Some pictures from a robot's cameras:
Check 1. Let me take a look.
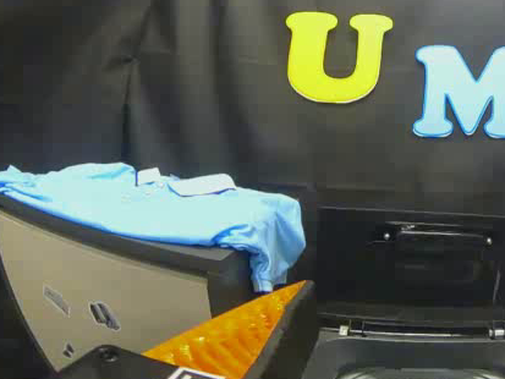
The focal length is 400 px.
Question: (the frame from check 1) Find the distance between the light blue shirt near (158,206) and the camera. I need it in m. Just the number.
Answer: 0.485

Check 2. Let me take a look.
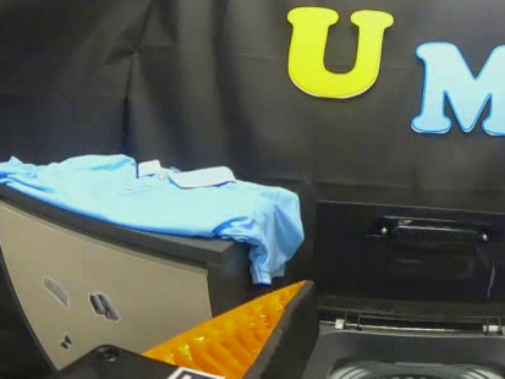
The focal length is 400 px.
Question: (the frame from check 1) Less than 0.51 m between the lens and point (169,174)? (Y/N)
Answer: N

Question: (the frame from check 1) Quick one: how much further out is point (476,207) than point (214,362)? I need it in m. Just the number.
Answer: 0.849

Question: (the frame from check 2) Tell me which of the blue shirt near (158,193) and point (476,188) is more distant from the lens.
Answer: point (476,188)

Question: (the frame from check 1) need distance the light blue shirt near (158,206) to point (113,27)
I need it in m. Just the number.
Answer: 0.892

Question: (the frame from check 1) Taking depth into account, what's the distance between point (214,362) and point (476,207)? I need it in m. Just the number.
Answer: 1.043

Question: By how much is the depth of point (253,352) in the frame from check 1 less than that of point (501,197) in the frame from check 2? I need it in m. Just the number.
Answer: 0.823

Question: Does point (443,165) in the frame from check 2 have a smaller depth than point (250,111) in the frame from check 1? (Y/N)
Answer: Y

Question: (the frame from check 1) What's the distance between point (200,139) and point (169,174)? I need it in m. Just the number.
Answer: 0.155

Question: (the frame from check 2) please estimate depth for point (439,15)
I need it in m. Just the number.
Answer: 0.949

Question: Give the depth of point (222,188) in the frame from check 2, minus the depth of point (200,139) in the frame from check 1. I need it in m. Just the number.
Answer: -0.608

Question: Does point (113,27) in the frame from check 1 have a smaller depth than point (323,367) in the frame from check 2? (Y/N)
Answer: N

